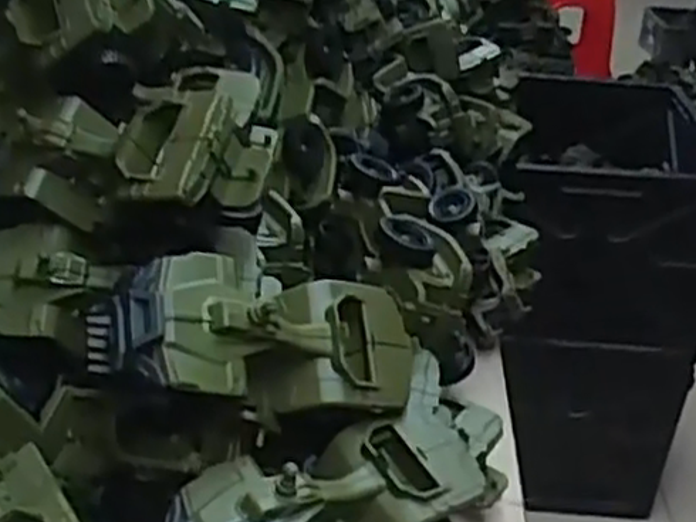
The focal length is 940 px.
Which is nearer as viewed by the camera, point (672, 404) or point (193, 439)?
point (193, 439)

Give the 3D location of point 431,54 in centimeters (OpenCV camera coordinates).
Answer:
(10.0, -24.9, 113.2)

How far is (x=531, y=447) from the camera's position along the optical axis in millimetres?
1574

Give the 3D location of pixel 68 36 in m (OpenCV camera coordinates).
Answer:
(-0.175, -0.141, 0.585)

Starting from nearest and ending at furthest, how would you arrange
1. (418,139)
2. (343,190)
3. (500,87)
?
(343,190), (418,139), (500,87)

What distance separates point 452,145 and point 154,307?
0.560 meters

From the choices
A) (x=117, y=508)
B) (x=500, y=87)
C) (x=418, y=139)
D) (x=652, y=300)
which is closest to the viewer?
(x=117, y=508)

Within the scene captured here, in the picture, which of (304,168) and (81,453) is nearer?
(81,453)

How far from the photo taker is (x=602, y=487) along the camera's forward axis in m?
1.611

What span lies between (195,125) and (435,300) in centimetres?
20.1

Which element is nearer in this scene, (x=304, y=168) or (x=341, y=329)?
(x=341, y=329)

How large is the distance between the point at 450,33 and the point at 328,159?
1.321 feet

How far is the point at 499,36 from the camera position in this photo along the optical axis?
2716 mm

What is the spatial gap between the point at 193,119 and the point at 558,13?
237.6cm

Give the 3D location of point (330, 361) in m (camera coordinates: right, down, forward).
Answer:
(-0.010, 0.058, 0.540)

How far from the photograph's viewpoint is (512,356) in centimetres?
148.8

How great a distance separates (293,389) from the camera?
1.767 feet

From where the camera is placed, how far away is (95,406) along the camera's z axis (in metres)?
0.575

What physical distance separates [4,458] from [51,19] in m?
0.276

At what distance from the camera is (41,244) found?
1.906 feet

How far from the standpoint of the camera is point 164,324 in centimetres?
47.7

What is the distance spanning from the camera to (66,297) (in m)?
0.573

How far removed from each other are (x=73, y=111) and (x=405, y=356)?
0.259 m
